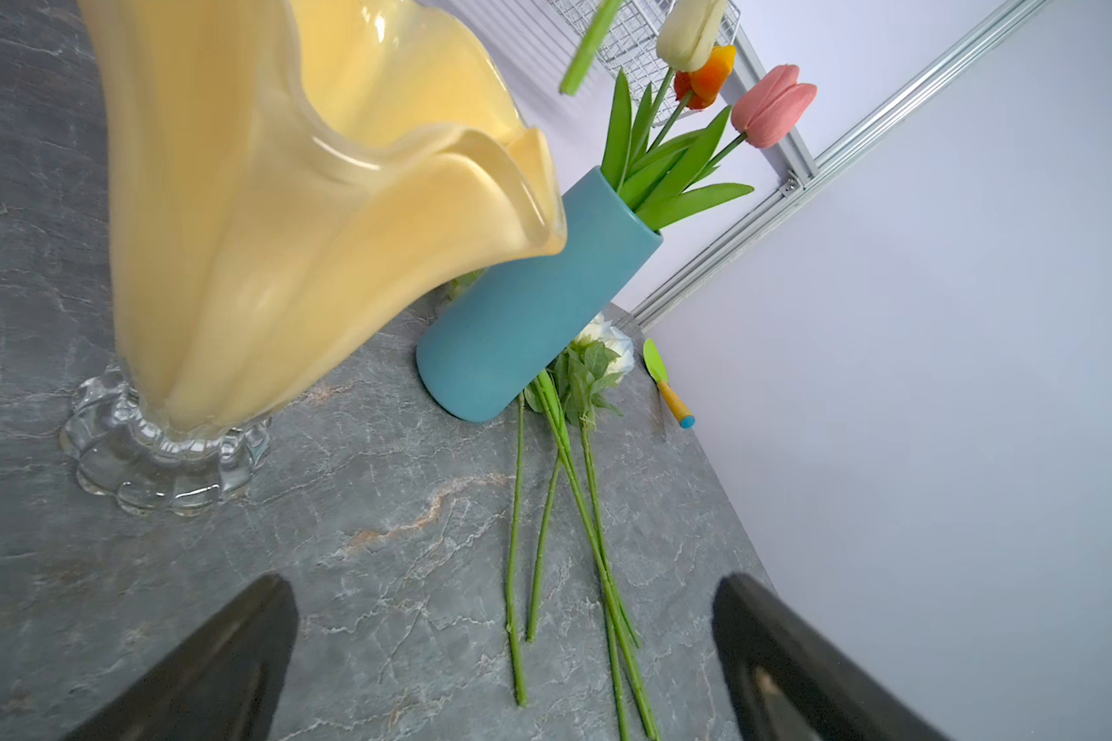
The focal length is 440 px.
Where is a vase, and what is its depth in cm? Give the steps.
Location: (502, 332)
Edge pixels: (434, 398), (628, 207)
Apparent span = √((628 - 434)² + (398 - 207)²) = 272 px
Physical span ≈ 20.7 cm
Distance = focal length · physical span / apparent span = 440 · 20.7 / 272 = 33.5 cm
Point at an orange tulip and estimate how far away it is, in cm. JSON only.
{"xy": [702, 82], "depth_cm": 30.5}
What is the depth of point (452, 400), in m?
0.377
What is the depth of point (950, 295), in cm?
62.9
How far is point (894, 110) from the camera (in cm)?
71.9
